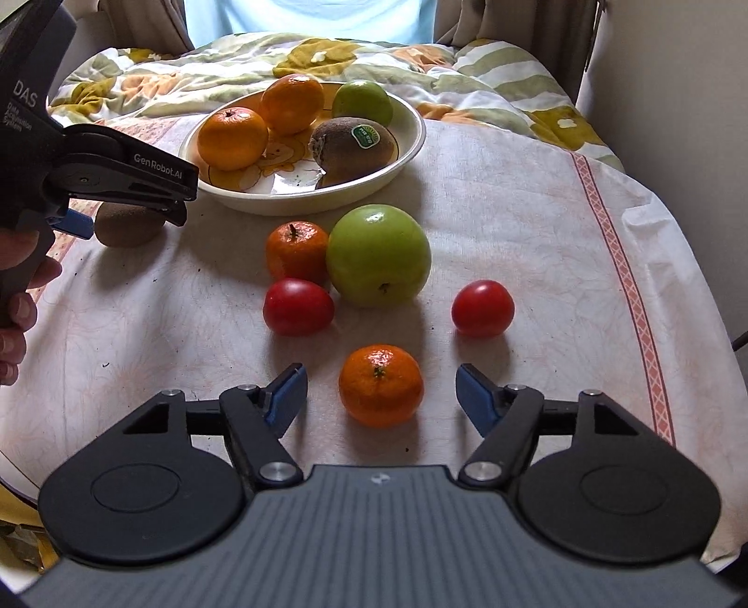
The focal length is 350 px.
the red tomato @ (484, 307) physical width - 1.3 inches
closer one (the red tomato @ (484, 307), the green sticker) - the red tomato
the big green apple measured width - 2.0 inches
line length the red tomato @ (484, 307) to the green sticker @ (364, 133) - 5.5 inches
